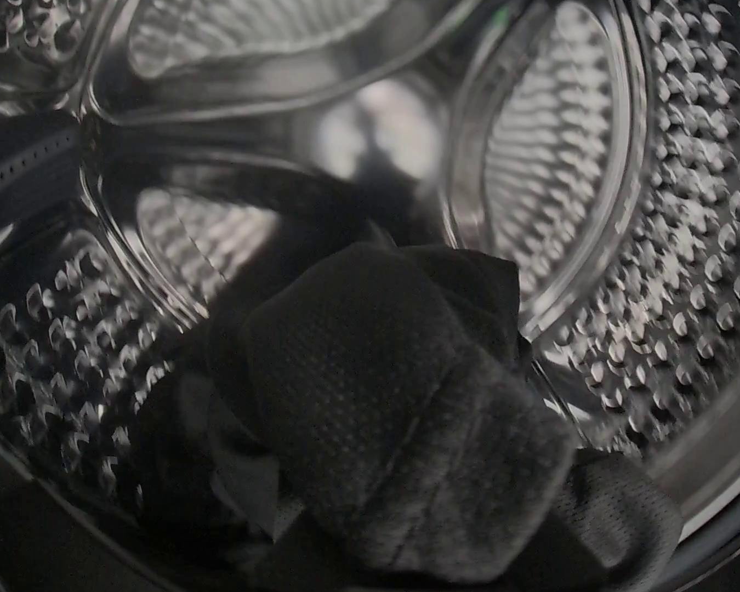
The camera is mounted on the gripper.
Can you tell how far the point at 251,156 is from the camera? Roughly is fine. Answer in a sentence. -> The estimated depth of the point at 251,156 from the camera is 17 centimeters.
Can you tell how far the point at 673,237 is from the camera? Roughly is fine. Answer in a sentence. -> The estimated depth of the point at 673,237 from the camera is 16 centimeters.
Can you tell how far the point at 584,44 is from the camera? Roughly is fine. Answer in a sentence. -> The estimated depth of the point at 584,44 from the camera is 15 centimeters.
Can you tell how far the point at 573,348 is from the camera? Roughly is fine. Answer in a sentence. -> The estimated depth of the point at 573,348 from the camera is 24 centimeters.
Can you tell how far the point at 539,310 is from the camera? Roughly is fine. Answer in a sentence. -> The estimated depth of the point at 539,310 from the camera is 28 centimeters.
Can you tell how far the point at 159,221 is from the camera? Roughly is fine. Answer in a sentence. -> The estimated depth of the point at 159,221 from the camera is 21 centimeters.
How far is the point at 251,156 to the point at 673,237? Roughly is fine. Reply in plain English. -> Straight-line distance, the point at 251,156 to the point at 673,237: 34 centimeters.
